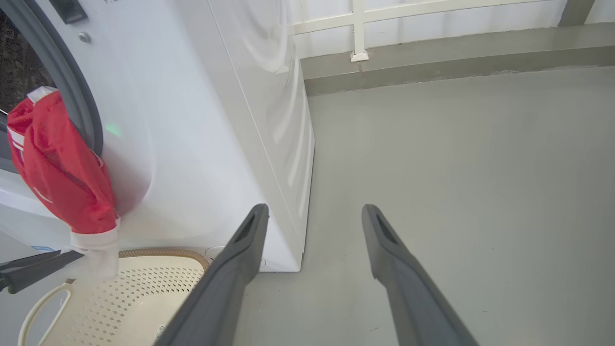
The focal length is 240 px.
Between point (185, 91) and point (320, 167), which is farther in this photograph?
point (320, 167)

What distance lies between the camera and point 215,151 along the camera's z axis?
238 mm

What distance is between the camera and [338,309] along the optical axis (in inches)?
16.36

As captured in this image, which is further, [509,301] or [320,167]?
[320,167]

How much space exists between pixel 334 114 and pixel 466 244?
592mm

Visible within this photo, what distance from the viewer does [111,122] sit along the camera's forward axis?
9.59 inches

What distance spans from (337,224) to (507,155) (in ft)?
1.520

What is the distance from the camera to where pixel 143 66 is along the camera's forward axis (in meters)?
0.181

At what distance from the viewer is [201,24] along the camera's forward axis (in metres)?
0.177

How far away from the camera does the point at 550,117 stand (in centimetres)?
63.4

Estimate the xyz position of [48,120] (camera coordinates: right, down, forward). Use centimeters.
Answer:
(-29.3, -8.3, 25.1)

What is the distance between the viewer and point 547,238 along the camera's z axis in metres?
0.424

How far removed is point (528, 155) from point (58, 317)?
1.018m

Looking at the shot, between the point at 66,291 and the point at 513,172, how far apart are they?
3.068ft

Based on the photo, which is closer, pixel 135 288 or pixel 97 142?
pixel 97 142

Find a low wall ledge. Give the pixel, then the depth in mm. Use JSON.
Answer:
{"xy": [433, 53], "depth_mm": 896}

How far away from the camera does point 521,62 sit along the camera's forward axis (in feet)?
2.646

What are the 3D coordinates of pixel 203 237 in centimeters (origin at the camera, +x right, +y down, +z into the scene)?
(-16.5, 6.9, 37.2)
